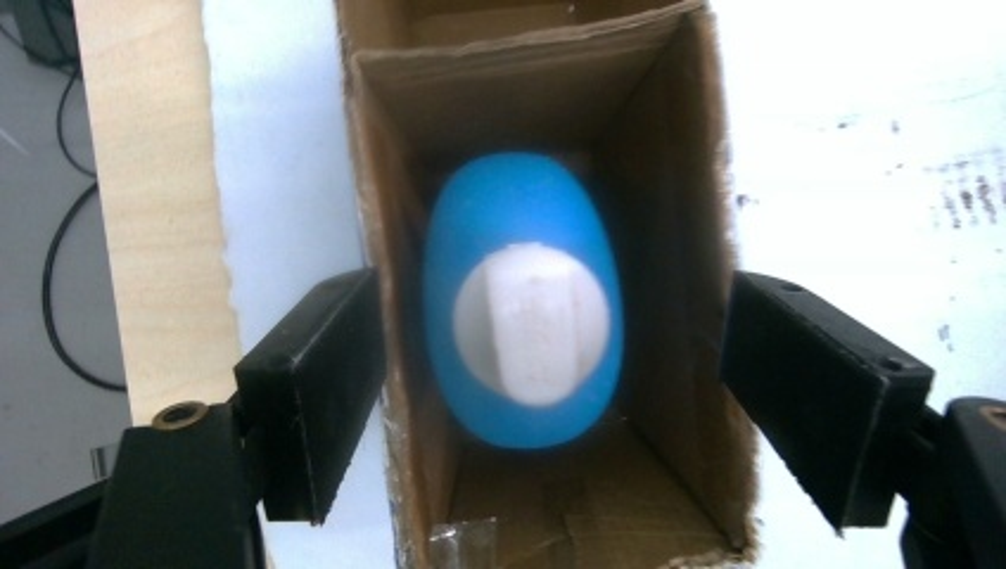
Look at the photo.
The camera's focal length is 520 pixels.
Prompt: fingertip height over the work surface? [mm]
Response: 191 millimeters

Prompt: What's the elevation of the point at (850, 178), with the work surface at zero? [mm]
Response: 0 millimeters

